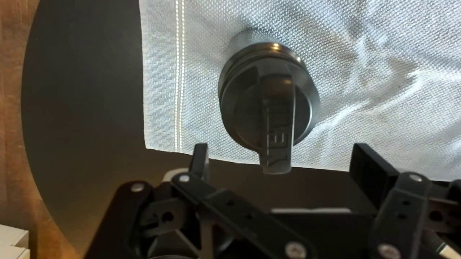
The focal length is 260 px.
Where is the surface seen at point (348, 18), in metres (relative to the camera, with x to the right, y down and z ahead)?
(0.170, -0.163, 0.386)

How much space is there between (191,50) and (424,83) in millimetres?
378

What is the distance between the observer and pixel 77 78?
439 mm

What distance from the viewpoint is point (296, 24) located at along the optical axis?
0.39 metres

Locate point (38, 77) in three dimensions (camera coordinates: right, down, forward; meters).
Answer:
(-0.321, -0.087, 0.440)

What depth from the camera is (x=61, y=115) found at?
1.528 feet

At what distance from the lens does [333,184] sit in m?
0.51

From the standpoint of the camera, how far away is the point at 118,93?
1.465ft

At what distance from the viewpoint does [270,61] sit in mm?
186

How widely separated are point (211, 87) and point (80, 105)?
231 millimetres

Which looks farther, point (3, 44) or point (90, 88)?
point (3, 44)

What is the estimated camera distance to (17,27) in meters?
1.06

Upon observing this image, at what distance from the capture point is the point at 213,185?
0.52 meters

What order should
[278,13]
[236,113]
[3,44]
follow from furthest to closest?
[3,44]
[278,13]
[236,113]

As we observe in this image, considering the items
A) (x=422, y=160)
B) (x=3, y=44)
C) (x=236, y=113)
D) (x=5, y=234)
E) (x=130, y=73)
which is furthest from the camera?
(x=5, y=234)

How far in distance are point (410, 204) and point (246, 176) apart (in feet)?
1.38

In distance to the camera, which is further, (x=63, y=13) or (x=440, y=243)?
(x=440, y=243)

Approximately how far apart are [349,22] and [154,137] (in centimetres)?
36.8

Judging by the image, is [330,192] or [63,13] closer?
[63,13]

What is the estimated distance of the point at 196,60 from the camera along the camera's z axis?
0.42m

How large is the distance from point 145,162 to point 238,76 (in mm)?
369

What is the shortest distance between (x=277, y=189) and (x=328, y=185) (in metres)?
0.10

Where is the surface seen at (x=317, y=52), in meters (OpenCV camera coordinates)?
(0.134, -0.121, 0.411)
